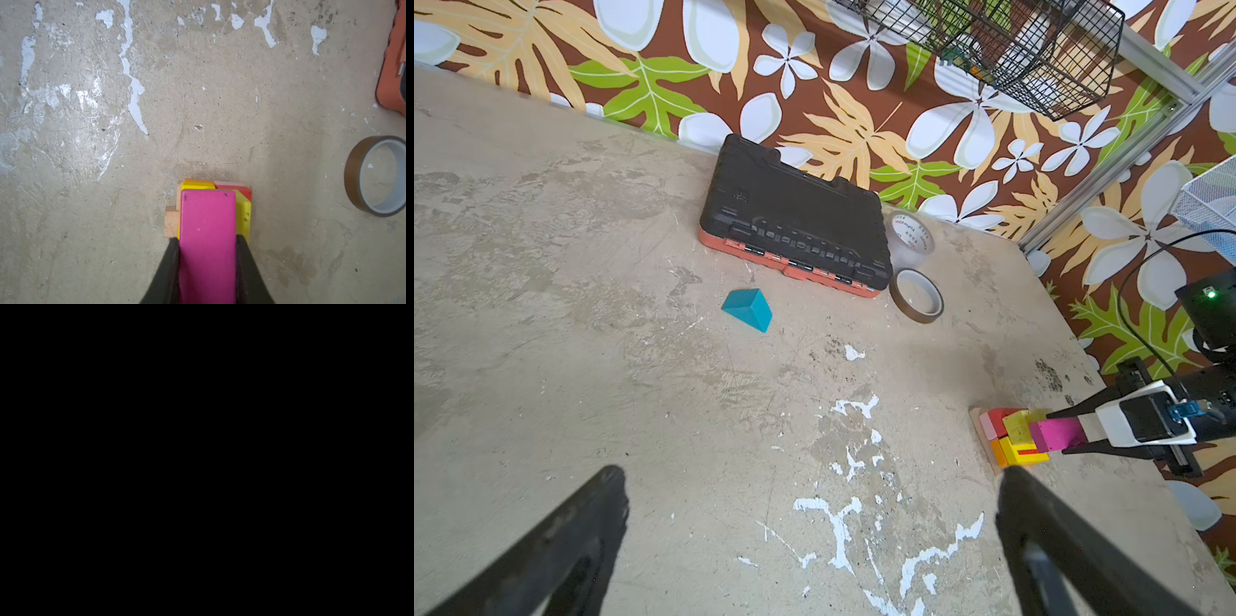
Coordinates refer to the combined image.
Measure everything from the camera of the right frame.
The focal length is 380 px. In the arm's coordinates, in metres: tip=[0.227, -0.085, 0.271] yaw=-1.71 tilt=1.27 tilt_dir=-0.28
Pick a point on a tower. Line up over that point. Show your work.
Tower: at (1011, 445)
Where the gripper would land: (651, 609)
Offset right in the picture: about 0.360 m
Offset up in the picture: about 0.144 m
Picture right, in the arm's axes = (cos(yaw), sin(yaw)) = (cos(-1.71), sin(-1.71)) = (-0.139, -0.990)
Picture up, in the arm's axes = (-sin(yaw), cos(yaw)) = (0.990, -0.139)
Move = offset right * picture right + offset up * picture up = 0.360 * (-0.139, -0.990) + 0.144 * (0.990, -0.139) = (0.093, -0.376) m
New position = tip + move = (0.227, -0.085) + (0.093, -0.376) = (0.320, -0.461) m
Distance to move = sqrt(0.093^2 + (-0.376)^2) = 0.387 m
Lined up already (within 0.02 m)? 0.387 >= 0.02, so no
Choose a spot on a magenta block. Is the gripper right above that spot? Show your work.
Magenta block: at (1056, 434)
Where the gripper would land: (651, 609)
Offset right in the picture: about 0.365 m
Offset up in the picture: about 0.137 m
Picture right, in the arm's axes = (cos(yaw), sin(yaw)) = (cos(-1.71), sin(-1.71)) = (-0.139, -0.990)
Picture up, in the arm's axes = (-sin(yaw), cos(yaw)) = (0.990, -0.139)
Move = offset right * picture right + offset up * picture up = 0.365 * (-0.139, -0.990) + 0.137 * (0.990, -0.139) = (0.085, -0.380) m
New position = tip + move = (0.227, -0.085) + (0.085, -0.380) = (0.312, -0.465) m
Distance to move = sqrt(0.085^2 + (-0.380)^2) = 0.389 m
Lined up (within 0.02 m)? 0.389 >= 0.02, so no
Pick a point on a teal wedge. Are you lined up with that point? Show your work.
Teal wedge: at (748, 308)
Where the gripper would land: (651, 609)
Offset right in the picture: about 0.034 m
Offset up in the picture: about 0.243 m
Picture right, in the arm's axes = (cos(yaw), sin(yaw)) = (cos(-1.71), sin(-1.71)) = (-0.139, -0.990)
Picture up, in the arm's axes = (-sin(yaw), cos(yaw)) = (0.990, -0.139)
Move = offset right * picture right + offset up * picture up = 0.034 * (-0.139, -0.990) + 0.243 * (0.990, -0.139) = (0.236, -0.067) m
New position = tip + move = (0.227, -0.085) + (0.236, -0.067) = (0.463, -0.152) m
Distance to move = sqrt(0.236^2 + (-0.067)^2) = 0.245 m
Lined up (within 0.02 m)? 0.245 >= 0.02, so no
